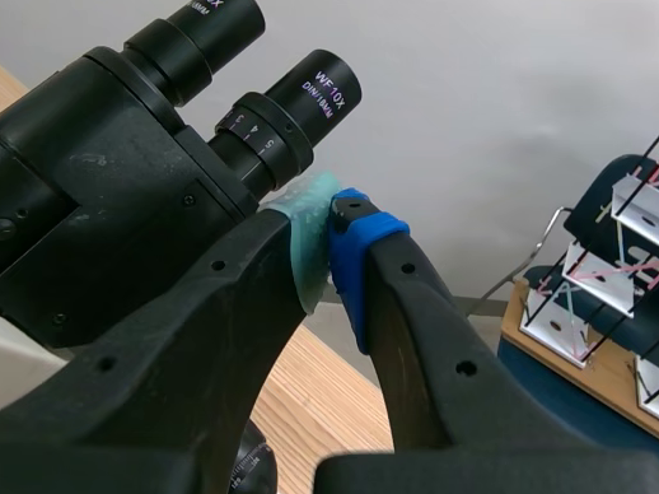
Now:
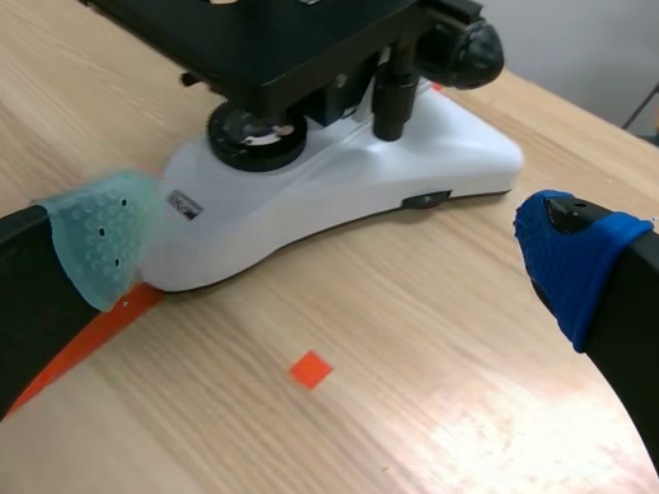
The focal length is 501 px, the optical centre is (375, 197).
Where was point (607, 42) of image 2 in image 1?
[469, 221]
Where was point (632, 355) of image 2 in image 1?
on the gripper
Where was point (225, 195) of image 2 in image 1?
out of view
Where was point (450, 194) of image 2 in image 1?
out of view
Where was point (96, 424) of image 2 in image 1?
out of view
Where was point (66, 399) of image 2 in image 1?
out of view
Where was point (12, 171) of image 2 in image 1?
out of view
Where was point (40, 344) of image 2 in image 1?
on the gripper
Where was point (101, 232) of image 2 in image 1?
on the gripper
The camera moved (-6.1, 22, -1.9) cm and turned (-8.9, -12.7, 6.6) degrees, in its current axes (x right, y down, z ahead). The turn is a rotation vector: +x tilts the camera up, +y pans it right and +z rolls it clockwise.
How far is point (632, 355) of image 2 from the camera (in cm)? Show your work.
In image 1: it moves with the camera, so can't triangulate
Depth ≈ 8.6 cm
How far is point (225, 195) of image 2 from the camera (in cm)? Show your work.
In image 1: out of view, so can't triangulate
Depth ≈ 30.7 cm
